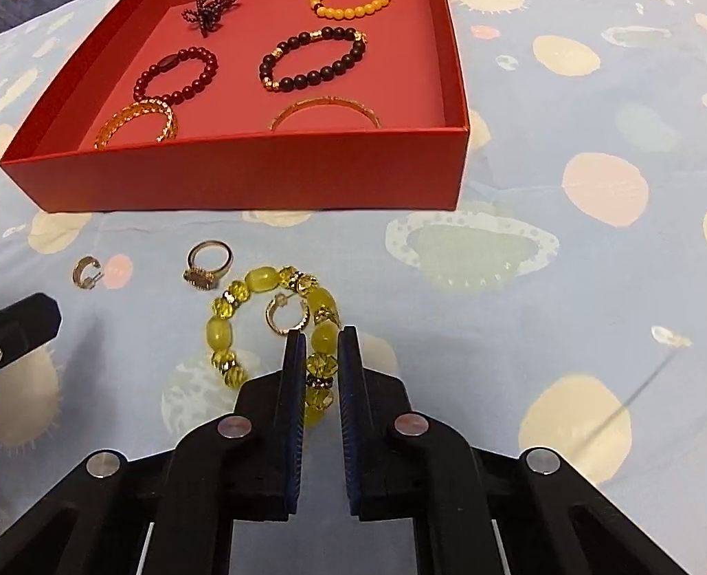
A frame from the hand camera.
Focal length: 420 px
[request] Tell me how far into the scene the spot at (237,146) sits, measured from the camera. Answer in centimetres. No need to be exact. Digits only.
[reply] 15
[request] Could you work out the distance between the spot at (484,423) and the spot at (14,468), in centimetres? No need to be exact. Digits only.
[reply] 22
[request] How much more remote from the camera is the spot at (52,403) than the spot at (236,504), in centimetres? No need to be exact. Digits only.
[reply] 10
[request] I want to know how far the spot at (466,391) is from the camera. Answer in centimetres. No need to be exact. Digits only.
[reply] 15
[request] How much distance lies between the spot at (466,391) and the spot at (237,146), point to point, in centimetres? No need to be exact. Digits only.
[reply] 13
